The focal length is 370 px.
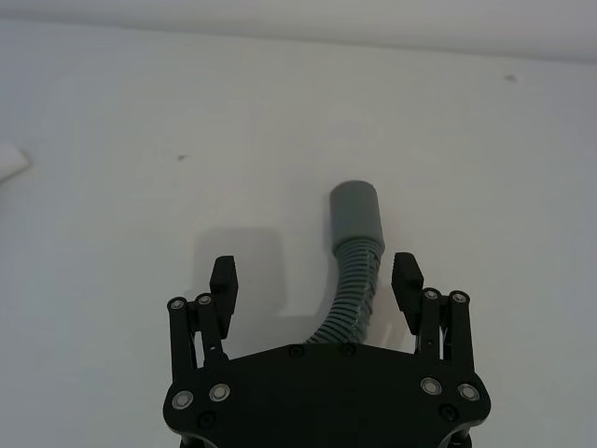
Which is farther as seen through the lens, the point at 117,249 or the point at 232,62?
the point at 232,62

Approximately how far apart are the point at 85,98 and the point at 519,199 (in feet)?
1.157

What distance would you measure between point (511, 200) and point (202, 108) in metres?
0.247

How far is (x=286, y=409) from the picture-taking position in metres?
0.098

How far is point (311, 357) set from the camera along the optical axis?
0.115 m

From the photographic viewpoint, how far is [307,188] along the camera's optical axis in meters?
0.260

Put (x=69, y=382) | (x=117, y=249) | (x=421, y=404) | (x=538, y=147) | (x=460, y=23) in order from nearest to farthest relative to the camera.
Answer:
(x=421, y=404) → (x=69, y=382) → (x=117, y=249) → (x=538, y=147) → (x=460, y=23)

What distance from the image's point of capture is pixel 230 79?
12.77 inches

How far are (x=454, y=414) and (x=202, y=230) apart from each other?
18.2 cm

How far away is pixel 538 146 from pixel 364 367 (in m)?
0.264

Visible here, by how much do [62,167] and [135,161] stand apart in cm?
5.3

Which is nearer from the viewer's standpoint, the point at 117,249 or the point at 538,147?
the point at 117,249

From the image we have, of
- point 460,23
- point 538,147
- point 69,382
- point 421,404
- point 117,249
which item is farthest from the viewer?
point 460,23

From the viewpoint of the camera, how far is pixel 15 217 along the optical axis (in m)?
0.243

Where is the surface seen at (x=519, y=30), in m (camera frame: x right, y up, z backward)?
(0.215, 0.190, -0.356)

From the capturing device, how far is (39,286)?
21.7cm

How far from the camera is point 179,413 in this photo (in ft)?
0.329

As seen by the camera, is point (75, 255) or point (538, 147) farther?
point (538, 147)

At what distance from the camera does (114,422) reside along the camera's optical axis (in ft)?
0.586

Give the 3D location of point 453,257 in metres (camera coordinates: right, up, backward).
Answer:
(0.097, -0.021, -0.231)

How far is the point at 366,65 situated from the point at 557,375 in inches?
11.02

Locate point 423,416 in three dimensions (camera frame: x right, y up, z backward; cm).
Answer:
(3.3, -5.1, -9.6)

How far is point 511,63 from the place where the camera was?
13.53 inches
